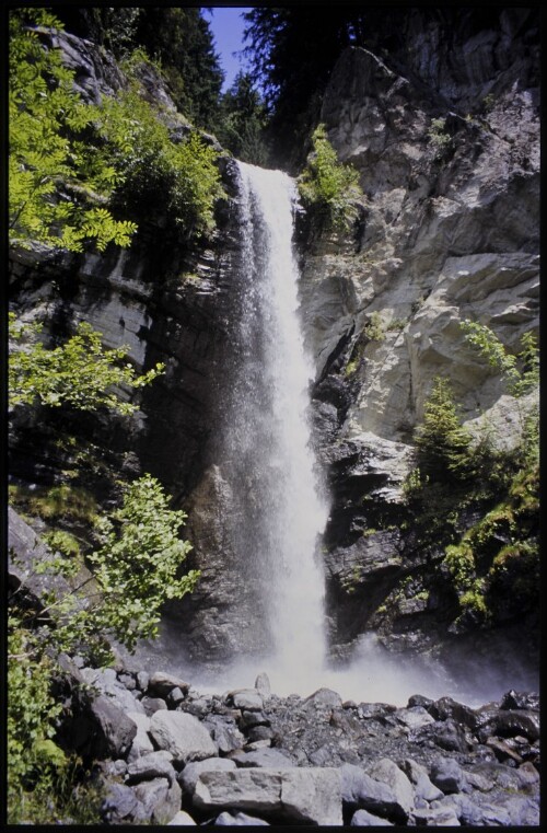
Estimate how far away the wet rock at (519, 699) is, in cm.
478.9
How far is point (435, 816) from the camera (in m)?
3.219
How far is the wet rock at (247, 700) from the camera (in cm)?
480.9
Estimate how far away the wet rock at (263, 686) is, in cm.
543.2
